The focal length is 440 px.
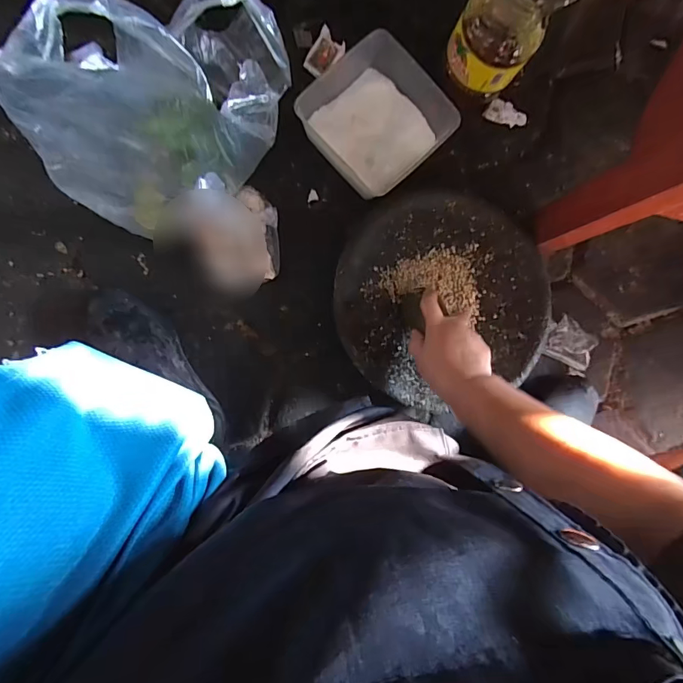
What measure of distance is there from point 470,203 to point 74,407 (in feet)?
1.758

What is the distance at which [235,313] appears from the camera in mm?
612

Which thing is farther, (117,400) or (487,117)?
(487,117)

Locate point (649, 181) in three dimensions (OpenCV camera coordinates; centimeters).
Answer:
(30.1, -15.7, 42.6)

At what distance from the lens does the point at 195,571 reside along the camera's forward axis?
214 mm

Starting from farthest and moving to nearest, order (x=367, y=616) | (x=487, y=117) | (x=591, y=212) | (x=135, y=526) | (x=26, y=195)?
(x=487, y=117), (x=26, y=195), (x=591, y=212), (x=135, y=526), (x=367, y=616)

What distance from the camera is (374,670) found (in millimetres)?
131

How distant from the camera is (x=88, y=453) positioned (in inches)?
10.64

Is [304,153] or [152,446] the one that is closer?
[152,446]

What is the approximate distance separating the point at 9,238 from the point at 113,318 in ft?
0.641

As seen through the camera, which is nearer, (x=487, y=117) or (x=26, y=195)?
(x=26, y=195)

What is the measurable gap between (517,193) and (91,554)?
26.83 inches

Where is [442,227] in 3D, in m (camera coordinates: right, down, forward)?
(0.140, -0.158, 0.603)

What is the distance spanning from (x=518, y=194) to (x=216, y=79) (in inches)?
17.83

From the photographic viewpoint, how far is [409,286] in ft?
1.972

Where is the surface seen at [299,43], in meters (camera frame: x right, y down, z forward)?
(-0.060, -0.428, 0.625)

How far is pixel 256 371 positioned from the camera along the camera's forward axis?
61.5 centimetres

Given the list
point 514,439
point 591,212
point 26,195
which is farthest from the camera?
point 26,195

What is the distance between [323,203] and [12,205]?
412 millimetres

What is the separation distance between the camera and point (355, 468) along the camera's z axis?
1.230 feet

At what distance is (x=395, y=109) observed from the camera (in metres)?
0.621

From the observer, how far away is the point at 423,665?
0.134 metres

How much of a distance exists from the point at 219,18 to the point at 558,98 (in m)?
0.518
